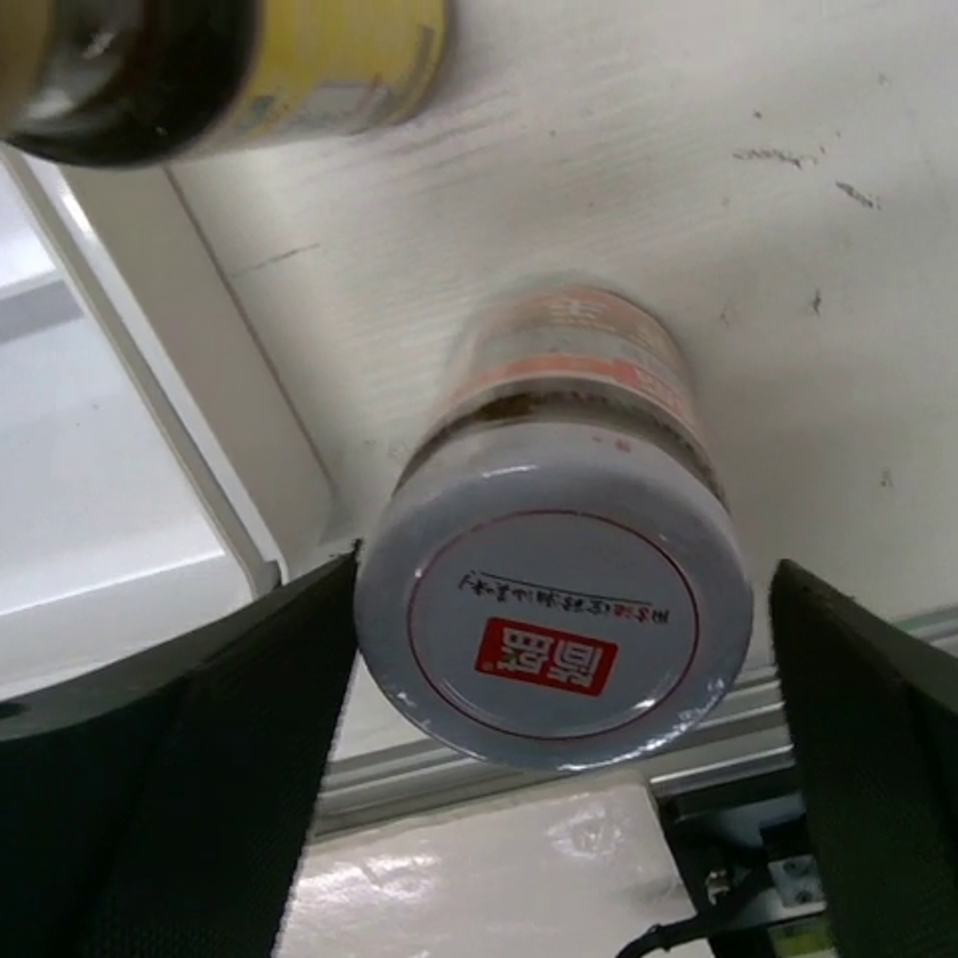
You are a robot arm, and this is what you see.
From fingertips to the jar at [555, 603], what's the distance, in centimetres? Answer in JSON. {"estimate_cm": 3.3}
